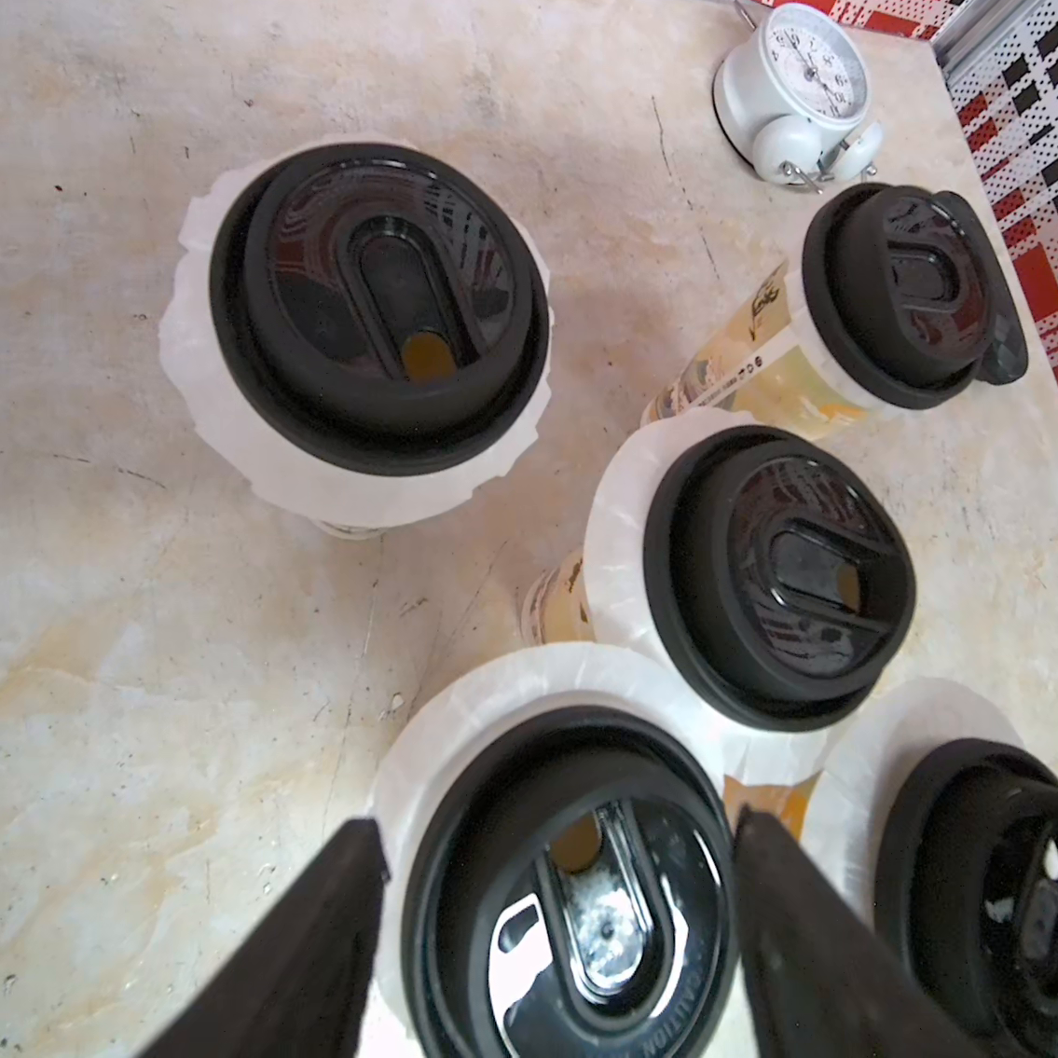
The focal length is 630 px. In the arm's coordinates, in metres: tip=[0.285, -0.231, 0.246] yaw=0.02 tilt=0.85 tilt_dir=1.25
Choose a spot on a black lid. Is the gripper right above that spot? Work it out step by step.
Black lid: pixel (572, 918)
Spot straight below the gripper: (467, 799)
Error right in the picture: about 0.024 m
Error up in the picture: about -0.023 m
Picture right, in the arm's axes = (cos(yaw), sin(yaw)) = (cos(0.02), sin(0.02)) = (1.000, 0.020)
Picture up, in the arm's axes = (-sin(yaw), cos(yaw)) = (-0.020, 1.000)
Move = error right * picture right + error up * picture up = 0.024 * (1.000, 0.020) + (-0.023) * (-0.020, 1.000) = (0.024, -0.023) m
Target = tip + move = (0.285, -0.231) + (0.024, -0.023) = (0.309, -0.254) m
Length of the move = sqrt(0.024^2 + (-0.023)^2) = 0.033 m
Lined up (within 0.02 m)? 0.033 >= 0.02, so no
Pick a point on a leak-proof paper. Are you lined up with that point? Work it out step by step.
Leak-proof paper: pixel (271, 468)
Spot straight below the gripper: (467, 799)
Error right in the picture: about -0.052 m
Error up in the picture: about 0.073 m
Picture right, in the arm's axes = (cos(yaw), sin(yaw)) = (cos(0.02), sin(0.02)) = (1.000, 0.020)
Picture up, in the arm's axes = (-sin(yaw), cos(yaw)) = (-0.020, 1.000)
Move = error right * picture right + error up * picture up = -0.052 * (1.000, 0.020) + 0.073 * (-0.020, 1.000) = (-0.053, 0.072) m
Target = tip + move = (0.285, -0.231) + (-0.053, 0.072) = (0.232, -0.159) m
Length of the move = sqrt((-0.053)^2 + 0.072^2) = 0.089 m
Lined up (within 0.02 m)? 0.089 >= 0.02, so no
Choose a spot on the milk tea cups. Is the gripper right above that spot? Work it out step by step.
Milk tea cups: pixel (746, 376)
Spot straight below the gripper: (467, 799)
Error right in the picture: about 0.138 m
Error up in the picture: about 0.155 m
Picture right, in the arm's axes = (cos(yaw), sin(yaw)) = (cos(0.02), sin(0.02)) = (1.000, 0.020)
Picture up, in the arm's axes = (-sin(yaw), cos(yaw)) = (-0.020, 1.000)
Move = error right * picture right + error up * picture up = 0.138 * (1.000, 0.020) + 0.155 * (-0.020, 1.000) = (0.135, 0.158) m
Target = tip + move = (0.285, -0.231) + (0.135, 0.158) = (0.420, -0.073) m
Length of the move = sqrt(0.135^2 + 0.158^2) = 0.208 m
Lined up (within 0.02 m)? 0.208 >= 0.02, so no
